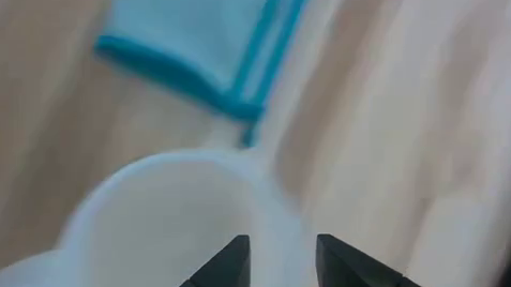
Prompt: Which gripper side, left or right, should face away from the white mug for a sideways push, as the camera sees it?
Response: right

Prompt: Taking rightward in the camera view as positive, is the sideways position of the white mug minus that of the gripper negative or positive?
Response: negative

